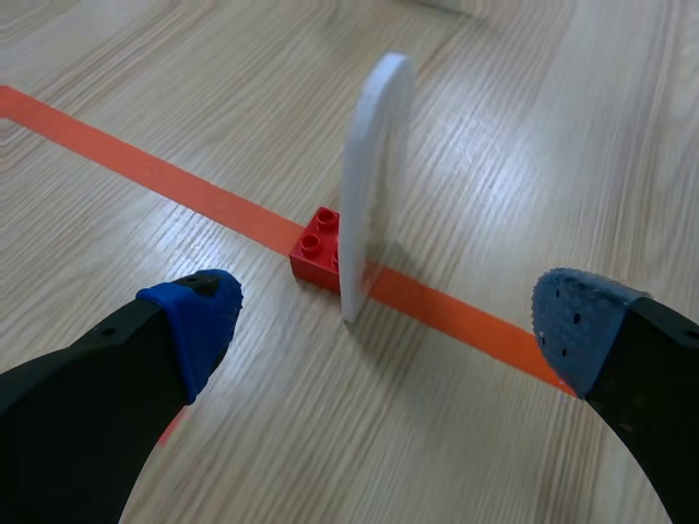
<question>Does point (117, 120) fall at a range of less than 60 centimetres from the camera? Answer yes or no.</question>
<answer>Yes</answer>
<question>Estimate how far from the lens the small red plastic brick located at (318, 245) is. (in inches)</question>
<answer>8 inches</answer>
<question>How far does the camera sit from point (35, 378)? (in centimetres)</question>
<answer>6 centimetres</answer>
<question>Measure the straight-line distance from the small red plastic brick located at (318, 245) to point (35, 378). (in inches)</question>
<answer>5 inches</answer>
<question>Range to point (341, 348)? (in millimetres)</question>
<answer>194 millimetres</answer>
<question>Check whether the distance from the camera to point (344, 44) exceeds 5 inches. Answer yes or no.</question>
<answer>Yes</answer>
